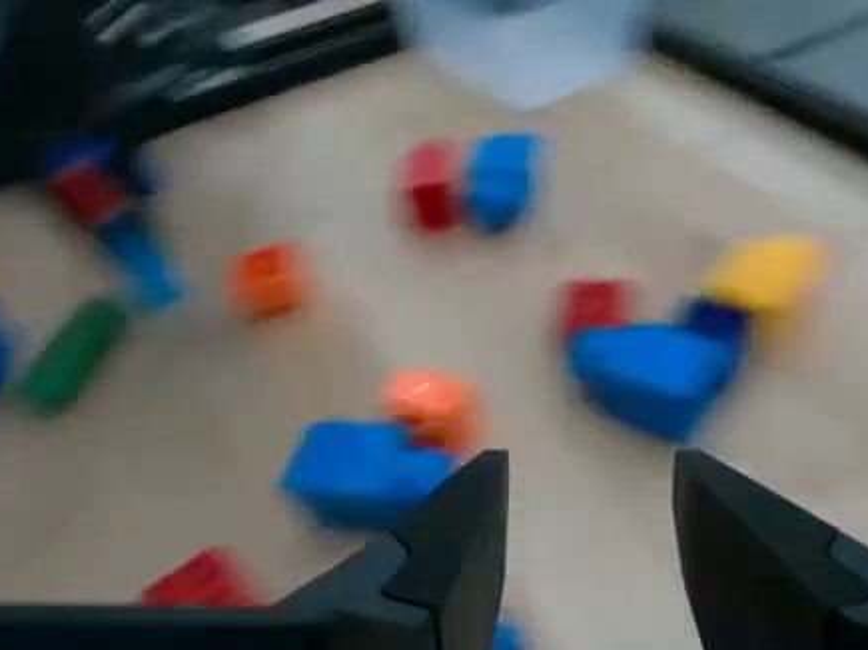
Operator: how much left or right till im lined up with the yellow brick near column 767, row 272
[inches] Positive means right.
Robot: 3.7
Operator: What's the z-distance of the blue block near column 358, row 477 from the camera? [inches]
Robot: 9.3
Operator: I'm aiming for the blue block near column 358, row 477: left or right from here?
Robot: left
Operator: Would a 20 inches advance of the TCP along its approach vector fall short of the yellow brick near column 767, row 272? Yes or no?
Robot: No
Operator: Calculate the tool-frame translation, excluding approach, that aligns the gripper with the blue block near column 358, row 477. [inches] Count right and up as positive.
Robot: -2.9, -2.6
